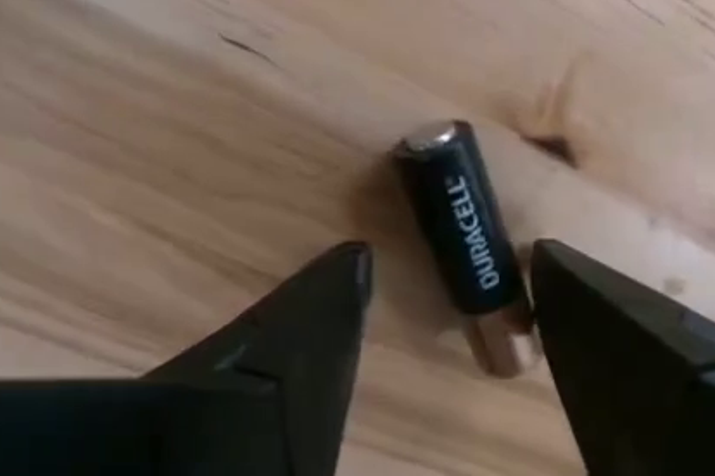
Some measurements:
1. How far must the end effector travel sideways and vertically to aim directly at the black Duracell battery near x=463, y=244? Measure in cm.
right by 0 cm and up by 1 cm
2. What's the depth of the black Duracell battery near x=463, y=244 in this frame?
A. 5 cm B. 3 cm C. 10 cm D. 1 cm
C.
